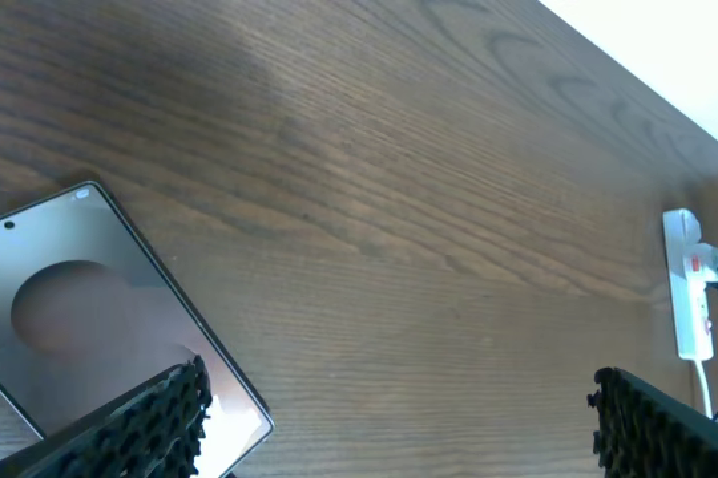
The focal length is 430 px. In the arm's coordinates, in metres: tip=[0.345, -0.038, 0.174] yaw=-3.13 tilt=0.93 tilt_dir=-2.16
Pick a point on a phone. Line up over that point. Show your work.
Phone: at (93, 323)
Going straight down, the gripper lands at: (207, 369)
Error right in the picture ≈ -0.055 m
Error up in the picture ≈ 0.021 m
Picture right, in the arm's axes = (cos(yaw), sin(yaw)) = (cos(-3.13), sin(-3.13)) = (-1.000, -0.012)
Picture up, in the arm's axes = (-sin(yaw), cos(yaw)) = (0.012, -1.000)
Move = error right × picture right + error up × picture up = -0.055 × (-1.000, -0.012) + 0.021 × (0.012, -1.000) = (0.055, -0.020) m
Goal = tip + move = (0.345, -0.038) + (0.055, -0.020) = (0.400, -0.058) m
Length of the move = √(0.055² + (-0.020)²) = 0.059 m
Lined up already (within 0.02 m)? 0.059 ≥ 0.02, so no
